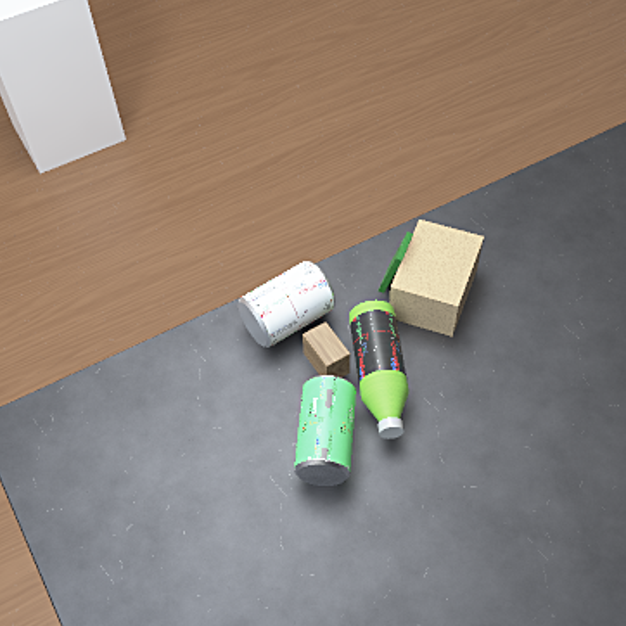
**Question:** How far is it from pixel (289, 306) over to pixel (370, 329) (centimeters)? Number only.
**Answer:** 10.8

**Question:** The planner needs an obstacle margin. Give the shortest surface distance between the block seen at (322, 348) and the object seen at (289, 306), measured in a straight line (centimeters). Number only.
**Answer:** 2.0

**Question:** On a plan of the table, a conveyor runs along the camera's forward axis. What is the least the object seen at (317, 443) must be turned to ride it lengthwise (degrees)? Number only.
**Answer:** 7

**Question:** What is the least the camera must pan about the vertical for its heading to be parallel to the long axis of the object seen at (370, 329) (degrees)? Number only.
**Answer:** 4

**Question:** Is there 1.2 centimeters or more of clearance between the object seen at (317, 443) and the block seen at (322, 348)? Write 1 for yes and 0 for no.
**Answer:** 1

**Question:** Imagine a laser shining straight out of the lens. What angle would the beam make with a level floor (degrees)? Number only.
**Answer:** 54

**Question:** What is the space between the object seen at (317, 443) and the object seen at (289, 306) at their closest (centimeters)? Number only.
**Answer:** 8.0

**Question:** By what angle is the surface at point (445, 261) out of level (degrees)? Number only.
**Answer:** 0

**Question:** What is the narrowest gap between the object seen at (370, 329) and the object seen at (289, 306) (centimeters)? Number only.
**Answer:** 2.5

